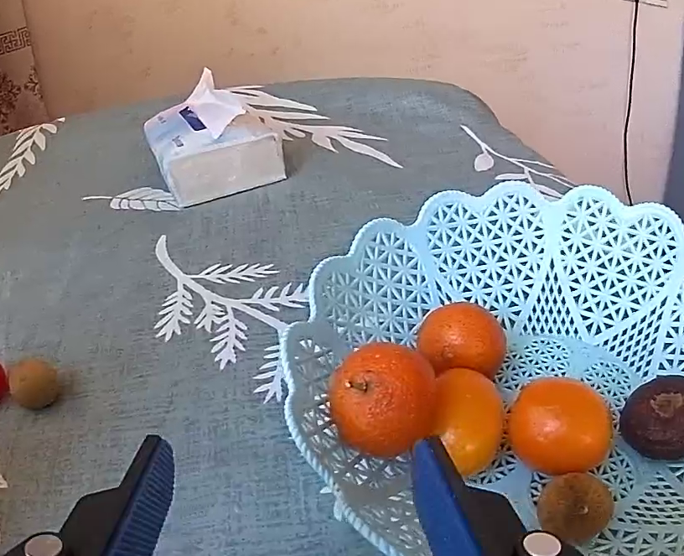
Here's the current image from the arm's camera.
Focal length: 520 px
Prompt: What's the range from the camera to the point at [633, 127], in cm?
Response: 126.5 centimetres

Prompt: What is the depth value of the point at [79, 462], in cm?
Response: 19.7 centimetres

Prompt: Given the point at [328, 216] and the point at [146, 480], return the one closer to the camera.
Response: the point at [146, 480]

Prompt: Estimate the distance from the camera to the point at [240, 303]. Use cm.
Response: 28.3 centimetres

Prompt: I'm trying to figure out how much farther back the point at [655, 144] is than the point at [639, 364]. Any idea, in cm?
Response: 107.8 centimetres

